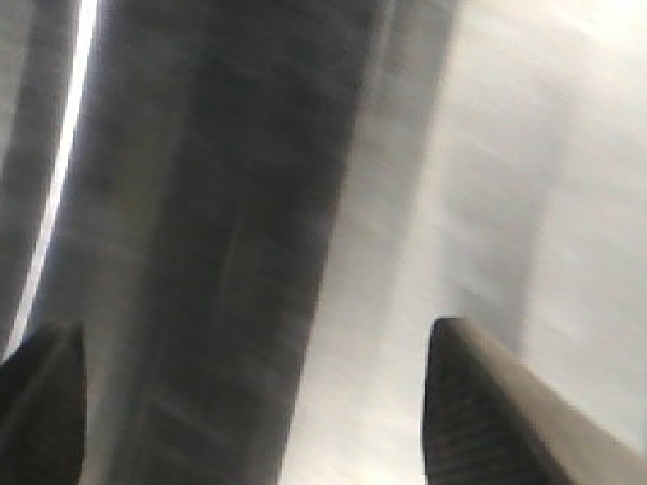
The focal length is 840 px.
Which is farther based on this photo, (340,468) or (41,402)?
(340,468)

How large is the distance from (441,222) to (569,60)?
0.05m

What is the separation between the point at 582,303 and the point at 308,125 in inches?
3.16

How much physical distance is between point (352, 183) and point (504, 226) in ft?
0.13

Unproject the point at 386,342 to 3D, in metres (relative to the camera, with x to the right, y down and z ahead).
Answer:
(0.016, 0.025, 0.222)

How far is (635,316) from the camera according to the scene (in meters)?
0.22

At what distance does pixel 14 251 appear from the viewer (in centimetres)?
22.0

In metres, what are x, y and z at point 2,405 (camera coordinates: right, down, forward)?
(-0.034, 0.017, 0.090)

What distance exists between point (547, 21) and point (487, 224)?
0.166 ft

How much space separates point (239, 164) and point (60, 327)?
0.351ft

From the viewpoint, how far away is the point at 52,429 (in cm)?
10.0

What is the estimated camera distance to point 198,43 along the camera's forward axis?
0.20 m

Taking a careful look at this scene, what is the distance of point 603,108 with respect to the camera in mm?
206

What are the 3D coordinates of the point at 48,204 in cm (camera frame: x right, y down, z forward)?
(-7.2, -1.0, 21.7)

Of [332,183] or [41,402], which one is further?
[332,183]

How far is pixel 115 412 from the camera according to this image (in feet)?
0.73

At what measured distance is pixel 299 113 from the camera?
208 mm

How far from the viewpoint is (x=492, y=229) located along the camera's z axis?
0.702 feet

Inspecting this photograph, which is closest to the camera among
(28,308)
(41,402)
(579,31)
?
(41,402)

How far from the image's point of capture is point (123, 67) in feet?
0.68

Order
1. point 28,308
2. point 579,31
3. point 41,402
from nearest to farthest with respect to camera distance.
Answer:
point 41,402 < point 579,31 < point 28,308

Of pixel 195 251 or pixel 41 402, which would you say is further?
pixel 195 251
